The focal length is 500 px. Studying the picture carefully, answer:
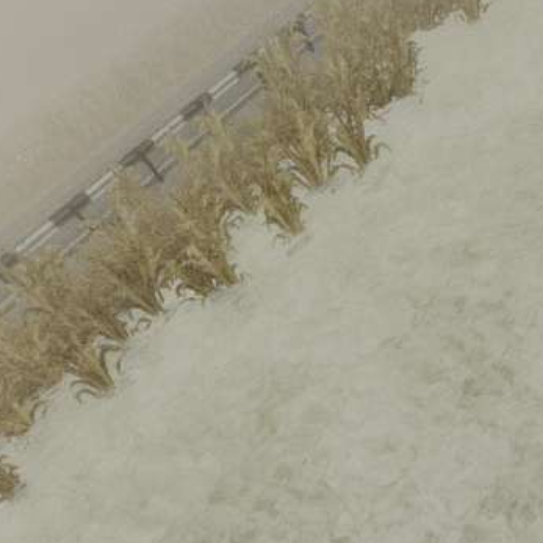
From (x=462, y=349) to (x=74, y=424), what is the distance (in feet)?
19.6

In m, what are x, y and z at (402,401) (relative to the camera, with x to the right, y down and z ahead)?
(1.39, 1.36, 5.07)

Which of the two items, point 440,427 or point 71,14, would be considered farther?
point 71,14

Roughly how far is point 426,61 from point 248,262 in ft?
22.4

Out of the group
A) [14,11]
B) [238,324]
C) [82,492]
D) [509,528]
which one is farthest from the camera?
[14,11]

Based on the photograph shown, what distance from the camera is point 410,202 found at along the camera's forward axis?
304 inches

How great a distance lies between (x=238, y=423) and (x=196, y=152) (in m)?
5.15

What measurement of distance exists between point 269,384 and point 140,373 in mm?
2738

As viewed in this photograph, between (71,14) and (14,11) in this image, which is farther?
(71,14)

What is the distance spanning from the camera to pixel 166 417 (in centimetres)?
696

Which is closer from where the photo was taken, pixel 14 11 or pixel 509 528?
pixel 509 528

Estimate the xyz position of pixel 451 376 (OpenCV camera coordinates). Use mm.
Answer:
(1867, 1087, 4972)

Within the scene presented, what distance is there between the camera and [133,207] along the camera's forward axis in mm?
9983

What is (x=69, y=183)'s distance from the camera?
1649cm

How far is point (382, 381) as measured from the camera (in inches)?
213

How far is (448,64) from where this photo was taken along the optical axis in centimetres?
1095

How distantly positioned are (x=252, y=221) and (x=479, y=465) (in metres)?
6.08

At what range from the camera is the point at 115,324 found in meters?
7.80

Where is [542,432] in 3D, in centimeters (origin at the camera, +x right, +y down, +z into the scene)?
(233, 139, 406)

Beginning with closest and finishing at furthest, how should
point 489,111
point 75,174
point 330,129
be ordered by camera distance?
1. point 489,111
2. point 330,129
3. point 75,174

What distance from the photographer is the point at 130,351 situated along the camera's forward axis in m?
8.06

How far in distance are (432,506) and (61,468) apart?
5477mm

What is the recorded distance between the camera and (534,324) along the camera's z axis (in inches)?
192
